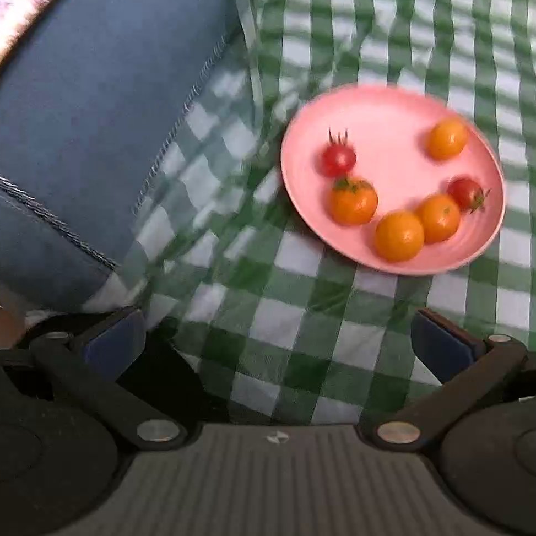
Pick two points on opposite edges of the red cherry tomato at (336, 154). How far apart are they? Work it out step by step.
Physical size ≈ 2.9 cm
Edges: (322, 153), (356, 156)
Size in pixels = √((356 - 322)² + (156 - 153)²) = 34 px
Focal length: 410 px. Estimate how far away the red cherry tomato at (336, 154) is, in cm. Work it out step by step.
Depth = focal length · physical size / size in pixels = 410 · 2.9 / 34 = 35.0 cm
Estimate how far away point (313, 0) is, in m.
0.48
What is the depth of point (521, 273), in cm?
30.3
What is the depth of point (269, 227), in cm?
31.9
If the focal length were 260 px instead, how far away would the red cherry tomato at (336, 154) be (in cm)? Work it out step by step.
Depth = focal length · physical size / size in pixels = 260 · 2.9 / 34 = 22.2 cm
